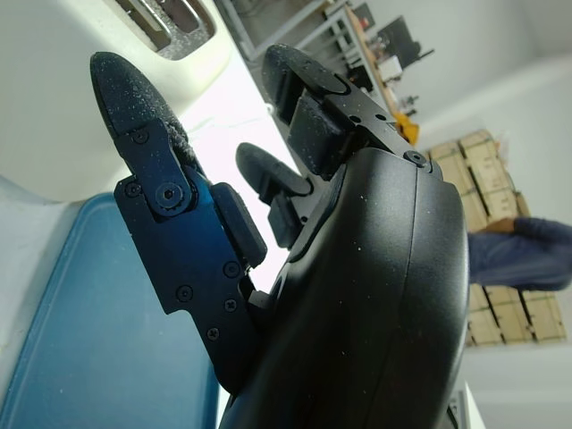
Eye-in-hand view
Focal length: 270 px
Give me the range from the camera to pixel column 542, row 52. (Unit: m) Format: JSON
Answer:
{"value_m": 2.73}
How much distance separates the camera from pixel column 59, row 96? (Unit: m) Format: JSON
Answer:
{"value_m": 0.13}
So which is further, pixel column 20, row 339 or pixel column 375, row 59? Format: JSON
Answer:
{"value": "pixel column 375, row 59"}
